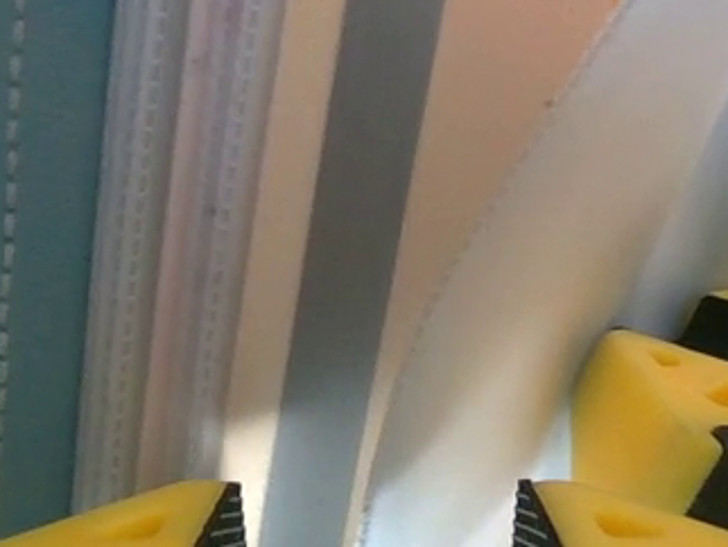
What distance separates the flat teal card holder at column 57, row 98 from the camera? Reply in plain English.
The z-distance from the camera to the flat teal card holder at column 57, row 98 is 9 cm.
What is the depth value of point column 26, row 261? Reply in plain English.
From the viewpoint of this photo, point column 26, row 261 is 9 cm away.
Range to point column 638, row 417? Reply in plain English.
In this image, the depth of point column 638, row 417 is roughly 11 cm.
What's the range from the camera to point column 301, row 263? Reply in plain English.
The distance between the lens and point column 301, row 263 is 10 cm.
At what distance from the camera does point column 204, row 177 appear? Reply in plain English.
The distance between the lens and point column 204, row 177 is 9 cm.
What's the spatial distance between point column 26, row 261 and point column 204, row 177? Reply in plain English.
In the real scene, point column 26, row 261 and point column 204, row 177 are separated by 2 cm, point to point.
